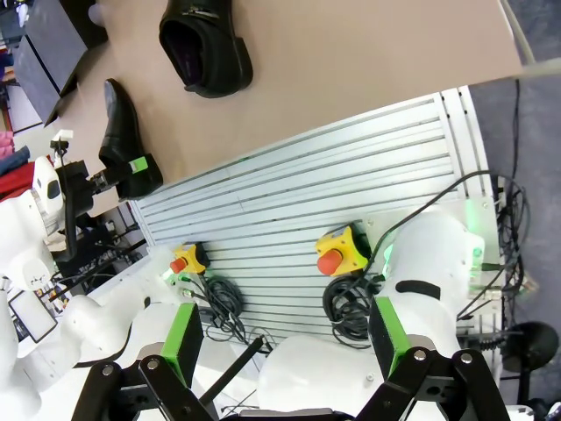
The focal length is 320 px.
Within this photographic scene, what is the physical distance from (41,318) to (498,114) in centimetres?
182.1

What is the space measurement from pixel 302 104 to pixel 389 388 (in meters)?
0.39

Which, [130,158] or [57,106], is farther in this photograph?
[57,106]

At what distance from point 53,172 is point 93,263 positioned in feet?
10.37

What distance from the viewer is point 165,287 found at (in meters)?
0.93

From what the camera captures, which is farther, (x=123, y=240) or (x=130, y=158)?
(x=123, y=240)

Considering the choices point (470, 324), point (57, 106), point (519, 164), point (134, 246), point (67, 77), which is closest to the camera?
point (470, 324)

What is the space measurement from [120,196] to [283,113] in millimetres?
389

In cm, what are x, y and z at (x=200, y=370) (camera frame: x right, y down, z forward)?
(-31.0, 59.6, 110.3)

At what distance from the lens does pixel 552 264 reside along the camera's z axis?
1.00 m

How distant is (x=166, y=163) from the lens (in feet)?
2.03

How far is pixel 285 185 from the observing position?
2.160 ft

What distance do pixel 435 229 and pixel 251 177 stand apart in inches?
15.82

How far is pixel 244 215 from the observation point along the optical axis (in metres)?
0.76

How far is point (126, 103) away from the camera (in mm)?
583

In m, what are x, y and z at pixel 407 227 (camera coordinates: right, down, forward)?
(0.214, 0.020, 0.511)

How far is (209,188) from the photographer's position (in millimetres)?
786

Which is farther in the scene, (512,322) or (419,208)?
(512,322)

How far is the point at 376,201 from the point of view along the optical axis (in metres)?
0.56

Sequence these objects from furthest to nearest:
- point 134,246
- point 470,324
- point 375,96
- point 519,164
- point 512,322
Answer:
point 134,246, point 512,322, point 519,164, point 470,324, point 375,96

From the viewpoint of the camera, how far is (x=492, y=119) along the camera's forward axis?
95.9 cm

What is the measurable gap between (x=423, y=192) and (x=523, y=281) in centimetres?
108.9

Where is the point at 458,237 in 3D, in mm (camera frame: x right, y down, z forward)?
(286, 35, 457)
